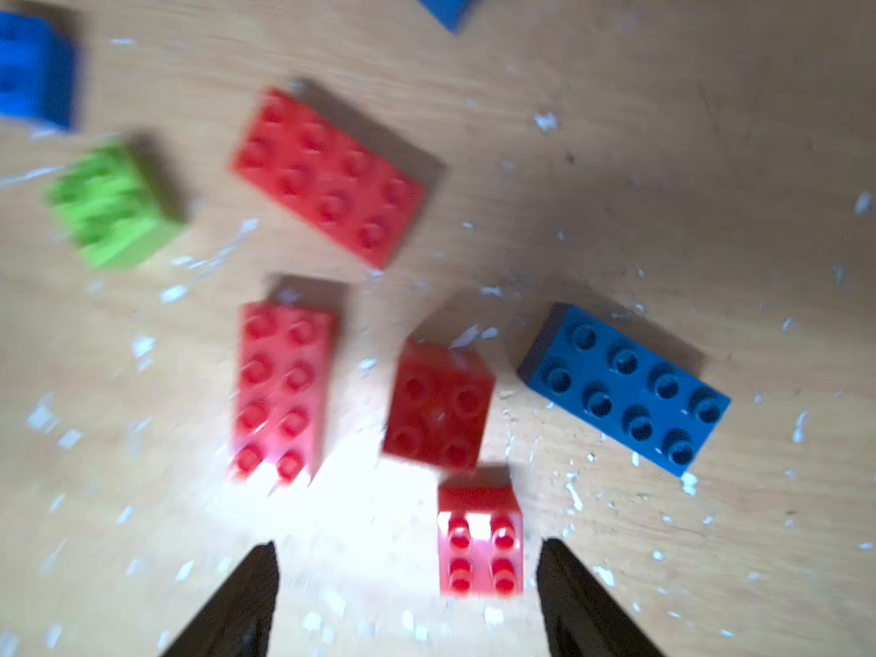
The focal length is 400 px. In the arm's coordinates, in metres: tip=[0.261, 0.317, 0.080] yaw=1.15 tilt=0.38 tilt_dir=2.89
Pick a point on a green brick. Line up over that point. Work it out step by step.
Green brick: pixel (107, 206)
Spot straight below the gripper: (411, 448)
Gap right in the picture ~ -0.111 m
Gap up in the picture ~ 0.088 m
Picture right, in the arm's axes = (cos(yaw), sin(yaw)) = (cos(1.15), sin(1.15)) = (0.408, 0.913)
Picture up, in the arm's axes = (-sin(yaw), cos(yaw)) = (-0.913, 0.408)
Move = gap right * picture right + gap up * picture up = -0.111 * (0.408, 0.913) + 0.088 * (-0.913, 0.408) = (-0.126, -0.065) m
Goal = tip + move = (0.261, 0.317) + (-0.126, -0.065) = (0.135, 0.252) m
Length of the move = sqrt((-0.126)**2 + (-0.065)**2) = 0.142 m
Already lined up (within 0.02 m)? 0.142 >= 0.02, so no
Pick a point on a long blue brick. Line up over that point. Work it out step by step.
Long blue brick: pixel (611, 381)
Spot straight below the gripper: (411, 448)
Gap right in the picture ~ 0.070 m
Gap up in the picture ~ 0.031 m
Picture right, in the arm's axes = (cos(yaw), sin(yaw)) = (cos(1.15), sin(1.15)) = (0.408, 0.913)
Picture up, in the arm's axes = (-sin(yaw), cos(yaw)) = (-0.913, 0.408)
Move = gap right * picture right + gap up * picture up = 0.070 * (0.408, 0.913) + 0.031 * (-0.913, 0.408) = (0.000, 0.077) m
Goal = tip + move = (0.261, 0.317) + (0.000, 0.077) = (0.261, 0.394) m
Length of the move = sqrt(0.000**2 + 0.077**2) = 0.077 m
Already lined up (within 0.02 m)? 0.077 >= 0.02, so no
